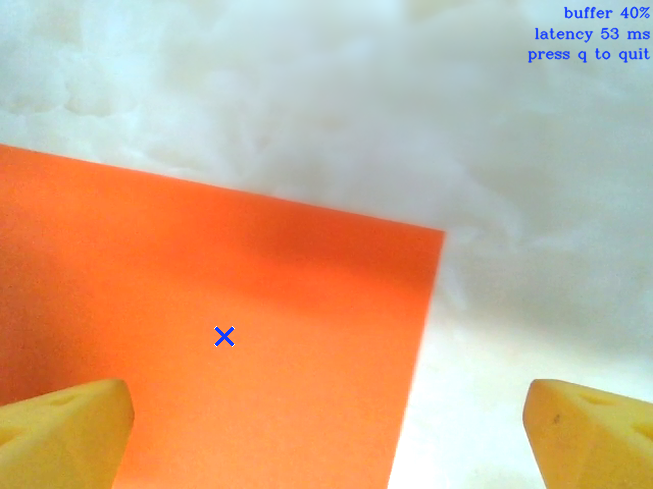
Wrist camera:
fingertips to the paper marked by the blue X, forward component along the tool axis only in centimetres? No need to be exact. approximately 4 centimeters
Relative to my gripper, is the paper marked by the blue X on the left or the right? left
